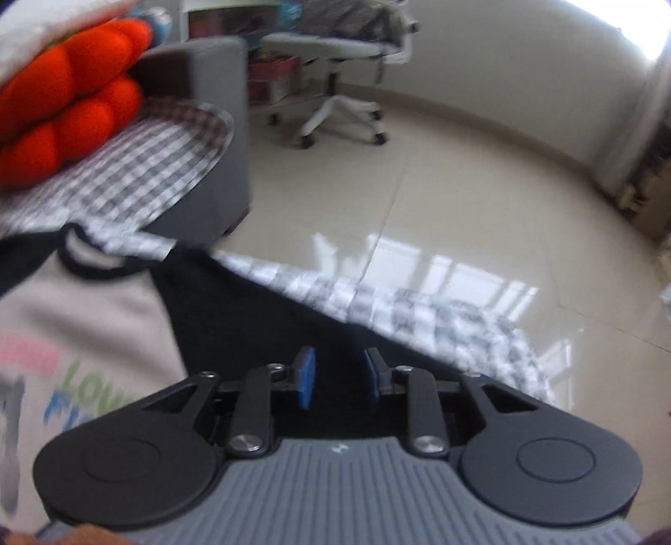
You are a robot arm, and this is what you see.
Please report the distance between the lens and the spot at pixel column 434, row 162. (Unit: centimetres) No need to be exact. 127
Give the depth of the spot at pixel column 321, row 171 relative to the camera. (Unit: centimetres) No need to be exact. 112
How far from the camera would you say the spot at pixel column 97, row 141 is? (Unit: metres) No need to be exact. 0.39
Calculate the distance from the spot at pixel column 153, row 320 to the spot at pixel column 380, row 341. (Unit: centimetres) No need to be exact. 16
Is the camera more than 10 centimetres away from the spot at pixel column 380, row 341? yep
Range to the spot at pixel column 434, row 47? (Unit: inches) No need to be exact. 55
